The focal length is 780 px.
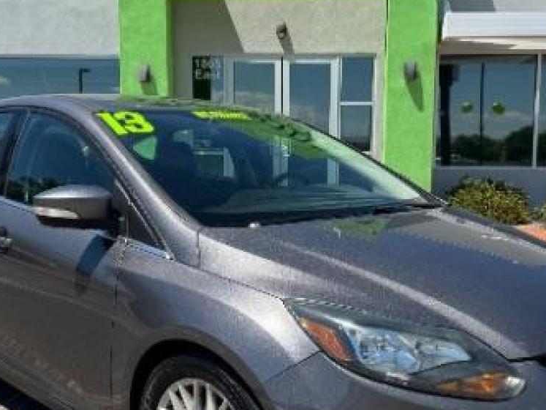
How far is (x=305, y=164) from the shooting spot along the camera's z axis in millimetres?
3753

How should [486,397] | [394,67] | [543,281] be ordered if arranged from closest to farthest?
[486,397] < [543,281] < [394,67]

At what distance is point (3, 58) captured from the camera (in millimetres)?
12930

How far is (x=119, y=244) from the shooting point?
9.84 ft

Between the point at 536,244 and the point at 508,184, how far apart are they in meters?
9.61

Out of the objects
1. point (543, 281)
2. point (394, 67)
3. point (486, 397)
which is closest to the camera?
point (486, 397)

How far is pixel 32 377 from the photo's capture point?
348 centimetres

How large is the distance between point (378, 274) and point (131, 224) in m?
1.00

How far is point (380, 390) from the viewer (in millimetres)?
2279

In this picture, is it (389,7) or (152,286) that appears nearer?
(152,286)

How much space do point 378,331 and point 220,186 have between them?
1142 mm

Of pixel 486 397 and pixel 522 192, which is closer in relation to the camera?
pixel 486 397

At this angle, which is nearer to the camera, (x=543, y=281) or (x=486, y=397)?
(x=486, y=397)

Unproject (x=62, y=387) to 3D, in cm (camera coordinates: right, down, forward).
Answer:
(-88, 77, 328)

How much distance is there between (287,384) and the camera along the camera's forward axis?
236cm

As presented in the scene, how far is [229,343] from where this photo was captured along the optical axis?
2.47 metres

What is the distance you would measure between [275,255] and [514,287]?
0.82m

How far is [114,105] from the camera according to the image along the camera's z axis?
12.1 ft

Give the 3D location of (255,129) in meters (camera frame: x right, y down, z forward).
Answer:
(-0.09, -0.38, 3.92)

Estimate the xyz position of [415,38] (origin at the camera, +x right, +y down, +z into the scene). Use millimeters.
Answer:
(2044, -2380, 11237)

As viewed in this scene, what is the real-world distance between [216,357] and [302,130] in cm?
196

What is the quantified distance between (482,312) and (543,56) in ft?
35.9

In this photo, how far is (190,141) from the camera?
350 cm
